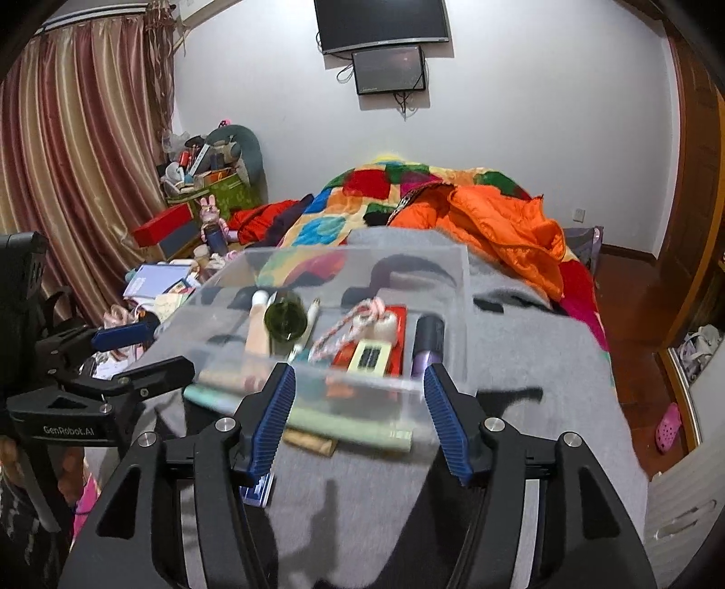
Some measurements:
The depth of the black cap at x=428, y=340 is 223 mm.
The spot at pixel x=292, y=260 lies at roughly 308 mm from the camera.
From the look of it, the spot at pixel x=398, y=61 is 1103 mm from the camera.
Relative to the camera, the spot at pixel x=388, y=234 sits at a depth of 448 mm.
In the real scene, the spot at pixel x=249, y=241 and the black cap at x=428, y=340 are separated by 1165 mm, point to point.
The depth of the spot at pixel x=249, y=241 is 1203 mm.
In this photo, of the spot at pixel x=476, y=173 and the spot at pixel x=364, y=104, the one closer to the camera is the spot at pixel x=476, y=173.
Relative to the camera, the spot at pixel x=260, y=366 sits at a depth of 169 mm.
